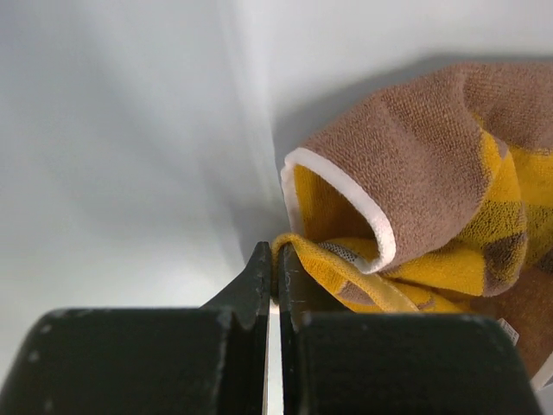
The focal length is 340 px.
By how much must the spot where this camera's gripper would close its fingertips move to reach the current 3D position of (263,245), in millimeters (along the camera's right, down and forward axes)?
(-4, -1, -11)

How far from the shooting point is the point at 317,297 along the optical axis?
0.283 feet

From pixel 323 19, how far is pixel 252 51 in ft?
0.09

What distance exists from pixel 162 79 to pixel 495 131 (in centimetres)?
13.9

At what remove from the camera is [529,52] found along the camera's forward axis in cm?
15.1

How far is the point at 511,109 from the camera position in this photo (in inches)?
5.66

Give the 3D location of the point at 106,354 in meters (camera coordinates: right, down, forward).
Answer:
(-0.017, 0.014, 0.033)

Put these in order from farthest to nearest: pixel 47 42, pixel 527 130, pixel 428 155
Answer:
pixel 527 130 → pixel 428 155 → pixel 47 42

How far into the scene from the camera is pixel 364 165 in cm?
11.6

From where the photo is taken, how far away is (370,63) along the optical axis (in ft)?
0.43

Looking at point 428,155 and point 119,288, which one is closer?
point 428,155

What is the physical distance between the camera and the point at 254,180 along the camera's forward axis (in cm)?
14.4

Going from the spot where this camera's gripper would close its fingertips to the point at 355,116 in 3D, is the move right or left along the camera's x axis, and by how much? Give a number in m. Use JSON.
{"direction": "right", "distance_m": 0.031}

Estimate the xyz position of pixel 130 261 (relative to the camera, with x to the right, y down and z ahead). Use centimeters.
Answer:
(-6.3, 2.4, 14.5)

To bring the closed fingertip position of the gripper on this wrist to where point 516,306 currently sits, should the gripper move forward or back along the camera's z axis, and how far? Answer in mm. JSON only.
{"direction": "forward", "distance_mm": 26}

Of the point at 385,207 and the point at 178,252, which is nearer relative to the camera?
the point at 385,207

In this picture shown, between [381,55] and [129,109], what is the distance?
3.78 inches

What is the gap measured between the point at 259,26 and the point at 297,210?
2.79 inches

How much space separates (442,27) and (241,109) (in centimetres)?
8.6

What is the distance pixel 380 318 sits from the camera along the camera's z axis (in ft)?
0.11

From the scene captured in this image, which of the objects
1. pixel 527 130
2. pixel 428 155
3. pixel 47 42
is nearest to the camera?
pixel 47 42

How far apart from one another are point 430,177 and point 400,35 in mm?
57

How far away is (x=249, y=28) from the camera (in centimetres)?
11.3

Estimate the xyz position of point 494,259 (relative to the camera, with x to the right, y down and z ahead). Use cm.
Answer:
(10.0, 2.5, 15.5)

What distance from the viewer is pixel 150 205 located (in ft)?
0.44

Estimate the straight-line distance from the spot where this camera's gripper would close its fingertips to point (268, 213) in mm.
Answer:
16

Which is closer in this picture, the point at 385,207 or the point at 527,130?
the point at 385,207
